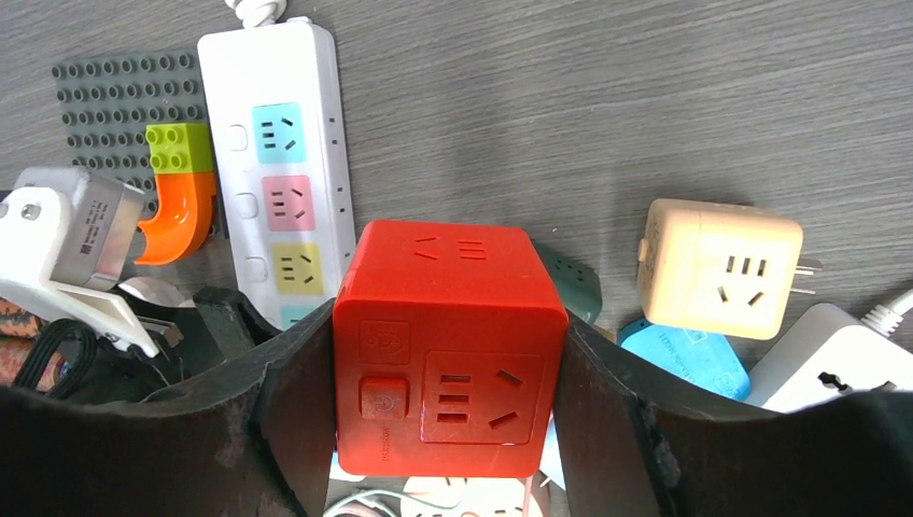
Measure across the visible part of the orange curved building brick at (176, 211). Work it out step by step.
Real size ≈ 6.1 cm
Edges: (174, 261), (179, 174)
Size in the image = √((179 - 174)² + (261 - 174)²) = 87 px
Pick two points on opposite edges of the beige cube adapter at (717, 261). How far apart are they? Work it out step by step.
Real size ≈ 5.9 cm
Edges: (707, 331), (727, 205)
Size in the image = √((727 - 707)² + (331 - 205)²) = 128 px
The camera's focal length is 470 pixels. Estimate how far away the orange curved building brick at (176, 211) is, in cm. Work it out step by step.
Distance from the camera = focal length × real size / size in the image = 470 × 6.1 / 87 = 33.0 cm
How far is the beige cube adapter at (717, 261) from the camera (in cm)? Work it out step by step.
Distance from the camera = focal length × real size / size in the image = 470 × 5.9 / 128 = 21.7 cm
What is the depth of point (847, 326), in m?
0.23
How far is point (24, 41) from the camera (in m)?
0.35
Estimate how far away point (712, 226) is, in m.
0.21
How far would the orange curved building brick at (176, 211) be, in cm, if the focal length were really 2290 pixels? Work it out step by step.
Distance from the camera = focal length × real size / size in the image = 2290 × 6.1 / 87 = 160.6 cm
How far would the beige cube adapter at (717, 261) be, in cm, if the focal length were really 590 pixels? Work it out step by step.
Distance from the camera = focal length × real size / size in the image = 590 × 5.9 / 128 = 27.2 cm
